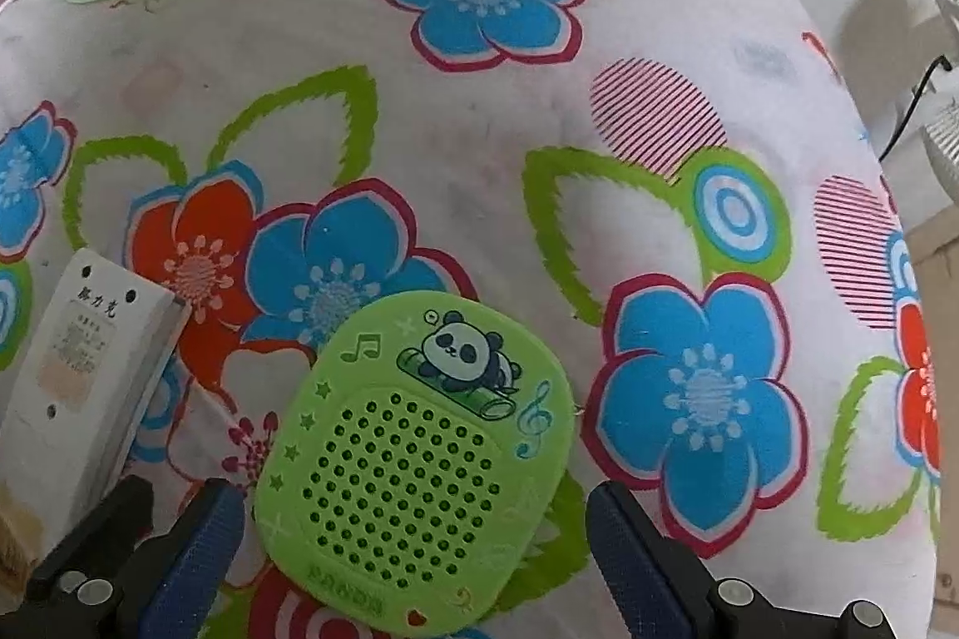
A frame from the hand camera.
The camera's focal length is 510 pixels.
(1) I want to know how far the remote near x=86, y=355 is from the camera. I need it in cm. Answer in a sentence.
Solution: The z-distance from the camera to the remote near x=86, y=355 is 13.2 centimetres.
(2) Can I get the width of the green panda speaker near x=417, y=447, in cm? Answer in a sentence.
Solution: The physical width of the green panda speaker near x=417, y=447 comes out to 7.4 centimetres.
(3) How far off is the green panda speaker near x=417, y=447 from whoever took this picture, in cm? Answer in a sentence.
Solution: From where the picture was taken, the green panda speaker near x=417, y=447 is about 13.2 centimetres away.
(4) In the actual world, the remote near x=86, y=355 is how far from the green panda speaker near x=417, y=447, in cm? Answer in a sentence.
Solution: The Euclidean distance from the remote near x=86, y=355 to the green panda speaker near x=417, y=447 measures 10.3 centimetres.
